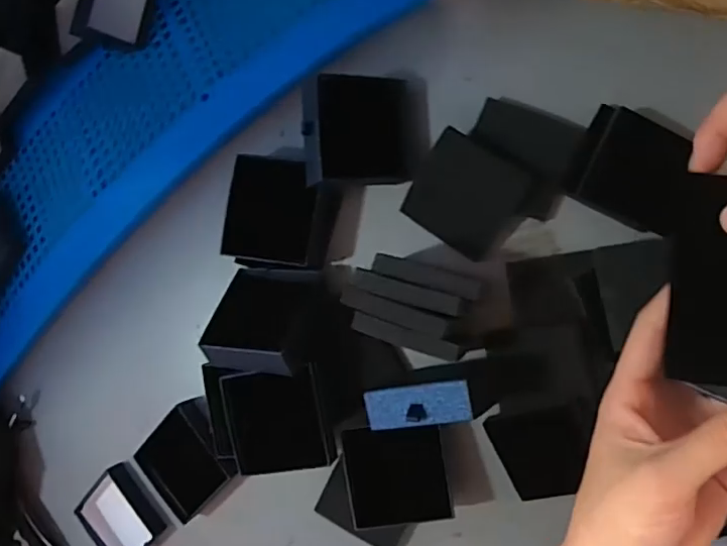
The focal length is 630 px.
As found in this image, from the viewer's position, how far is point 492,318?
1.716 ft

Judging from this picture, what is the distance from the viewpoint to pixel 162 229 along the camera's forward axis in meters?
0.603

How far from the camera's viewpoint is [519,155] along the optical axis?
51.1 cm

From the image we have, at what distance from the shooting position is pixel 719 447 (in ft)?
0.632

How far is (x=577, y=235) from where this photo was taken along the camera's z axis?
19.88 inches

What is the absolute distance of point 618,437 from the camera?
9.01 inches

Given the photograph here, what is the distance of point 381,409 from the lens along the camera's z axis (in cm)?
46.2

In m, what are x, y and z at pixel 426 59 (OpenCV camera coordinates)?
(0.043, -0.186, 0.531)

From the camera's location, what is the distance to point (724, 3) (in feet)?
1.528

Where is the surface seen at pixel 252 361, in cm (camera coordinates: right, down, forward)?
(-9.3, 6.7, 50.6)

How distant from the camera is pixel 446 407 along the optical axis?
437 mm
